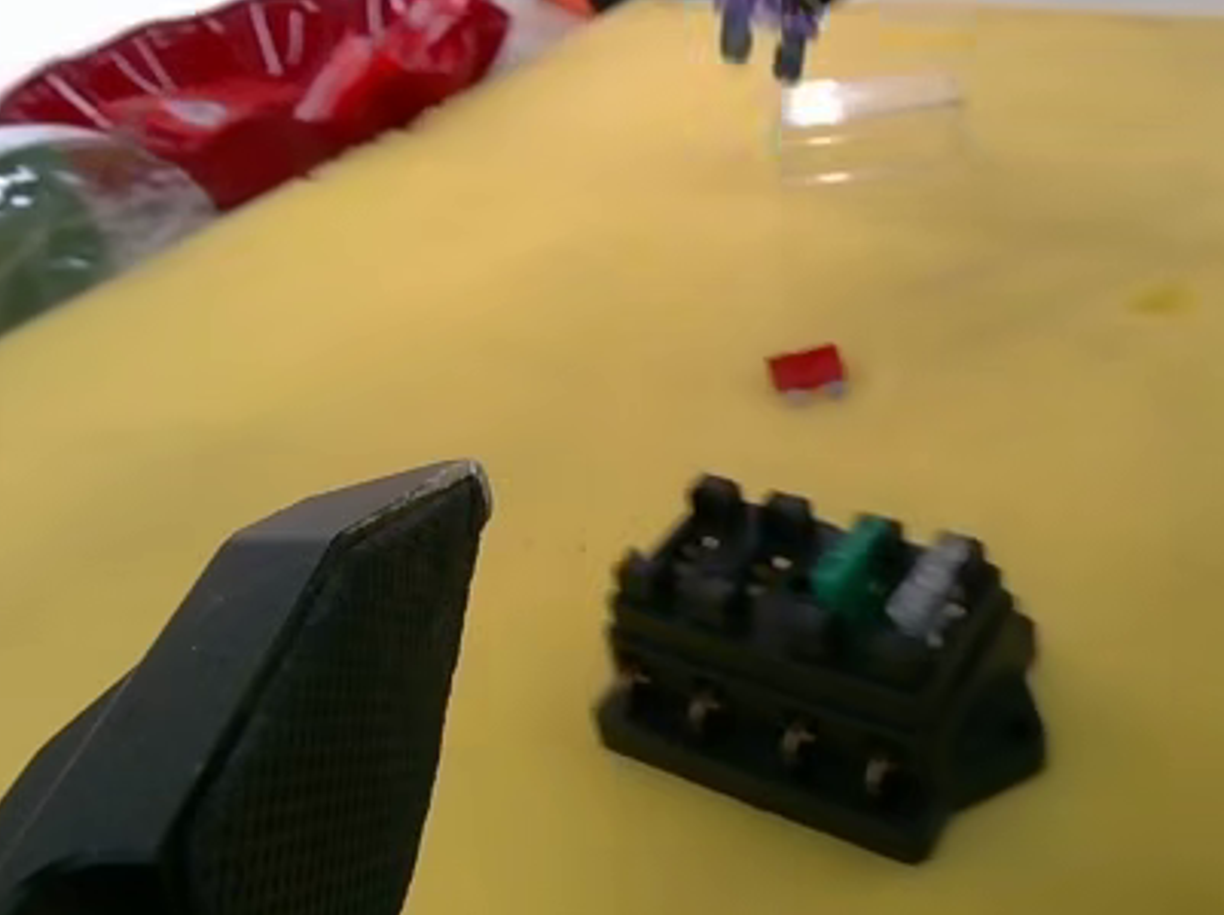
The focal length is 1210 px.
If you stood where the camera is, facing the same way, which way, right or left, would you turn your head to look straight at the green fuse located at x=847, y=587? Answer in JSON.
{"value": "right"}
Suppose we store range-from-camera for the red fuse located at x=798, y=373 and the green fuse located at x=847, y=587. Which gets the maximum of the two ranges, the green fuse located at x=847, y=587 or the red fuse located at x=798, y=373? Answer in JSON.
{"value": "the red fuse"}
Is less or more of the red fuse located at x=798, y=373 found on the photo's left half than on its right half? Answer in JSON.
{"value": "less"}
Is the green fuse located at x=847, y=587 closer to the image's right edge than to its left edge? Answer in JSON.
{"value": "yes"}
